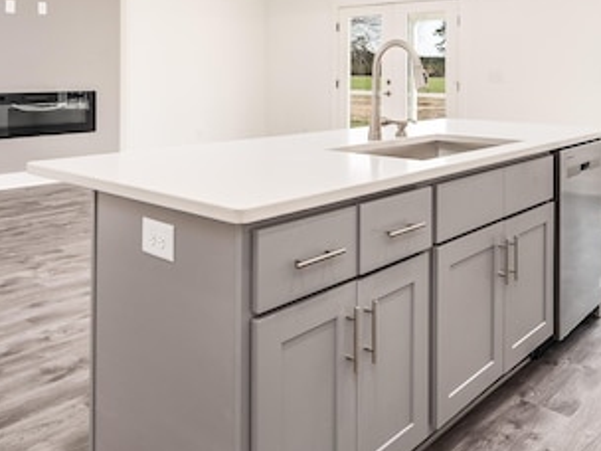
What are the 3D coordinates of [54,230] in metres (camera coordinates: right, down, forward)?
(-1.81, 0.04, 5.58)

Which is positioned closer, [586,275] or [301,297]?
[301,297]

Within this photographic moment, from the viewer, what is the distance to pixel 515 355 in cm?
251

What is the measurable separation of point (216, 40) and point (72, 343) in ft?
22.9

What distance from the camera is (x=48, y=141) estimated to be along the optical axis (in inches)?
308

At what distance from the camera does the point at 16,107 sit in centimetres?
751

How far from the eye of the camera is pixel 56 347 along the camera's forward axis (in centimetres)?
314

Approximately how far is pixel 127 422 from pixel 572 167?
198cm

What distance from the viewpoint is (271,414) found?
1502 mm

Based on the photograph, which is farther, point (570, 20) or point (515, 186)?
point (570, 20)

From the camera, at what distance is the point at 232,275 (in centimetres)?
144

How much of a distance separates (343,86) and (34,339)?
672cm

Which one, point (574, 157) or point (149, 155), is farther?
point (574, 157)

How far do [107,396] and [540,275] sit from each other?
1631 millimetres

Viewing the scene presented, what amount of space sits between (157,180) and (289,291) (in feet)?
1.38

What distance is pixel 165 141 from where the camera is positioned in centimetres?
914

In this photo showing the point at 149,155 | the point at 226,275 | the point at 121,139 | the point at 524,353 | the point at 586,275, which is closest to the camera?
the point at 226,275

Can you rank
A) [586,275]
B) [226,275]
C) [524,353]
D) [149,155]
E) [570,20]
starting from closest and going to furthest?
[226,275] → [149,155] → [524,353] → [586,275] → [570,20]

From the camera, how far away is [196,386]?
1.55 m

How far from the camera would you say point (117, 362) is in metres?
1.77

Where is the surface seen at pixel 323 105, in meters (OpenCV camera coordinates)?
(0.32, -1.57, 9.57)

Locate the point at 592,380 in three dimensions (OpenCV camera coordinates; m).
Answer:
(1.11, 0.59, 2.66)

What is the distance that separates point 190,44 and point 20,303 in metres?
6.09
